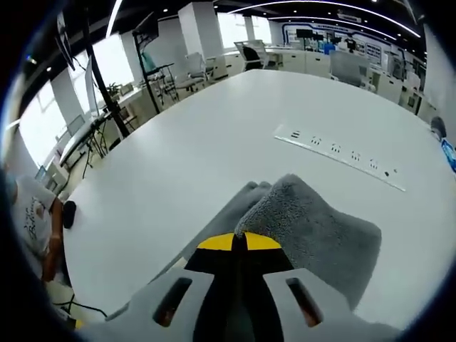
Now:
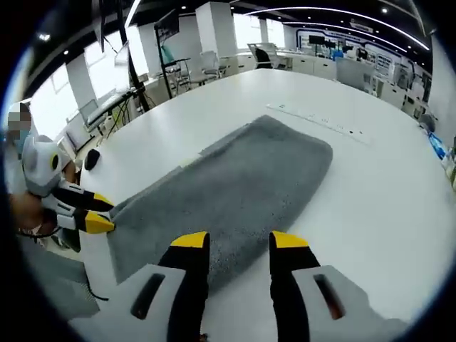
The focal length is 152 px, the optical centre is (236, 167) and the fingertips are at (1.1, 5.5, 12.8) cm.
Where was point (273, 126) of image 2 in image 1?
[309, 203]
